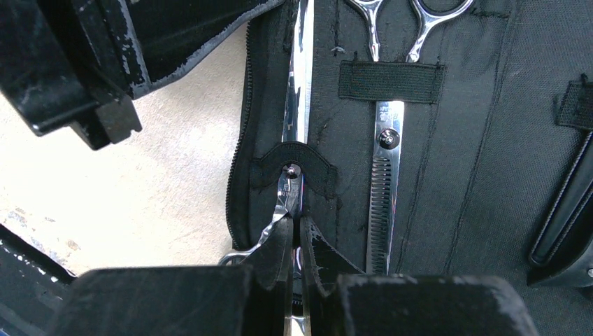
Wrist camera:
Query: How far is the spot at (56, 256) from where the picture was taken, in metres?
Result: ~0.178 metres.
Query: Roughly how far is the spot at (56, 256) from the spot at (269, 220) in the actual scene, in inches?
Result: ~5.3 inches.
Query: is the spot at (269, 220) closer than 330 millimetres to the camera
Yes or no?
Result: Yes.
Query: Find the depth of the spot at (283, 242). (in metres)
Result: ~0.103 metres.
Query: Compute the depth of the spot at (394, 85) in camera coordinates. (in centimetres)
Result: ~12.7 centimetres.
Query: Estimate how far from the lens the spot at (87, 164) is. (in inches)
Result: ~6.3 inches.
